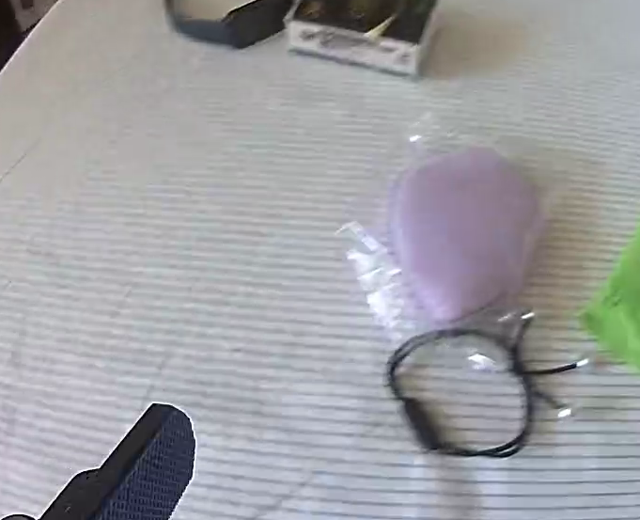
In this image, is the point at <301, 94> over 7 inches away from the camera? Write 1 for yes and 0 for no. 1
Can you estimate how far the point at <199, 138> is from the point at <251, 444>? That's roughly 5.9 inches.
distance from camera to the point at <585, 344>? Around 8.4 inches.
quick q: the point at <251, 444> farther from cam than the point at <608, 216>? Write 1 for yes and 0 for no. 0
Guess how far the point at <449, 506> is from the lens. 7.3 inches.
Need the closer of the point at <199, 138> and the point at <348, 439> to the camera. The nearer one is the point at <348, 439>.
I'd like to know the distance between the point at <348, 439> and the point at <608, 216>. About 6.2 inches.
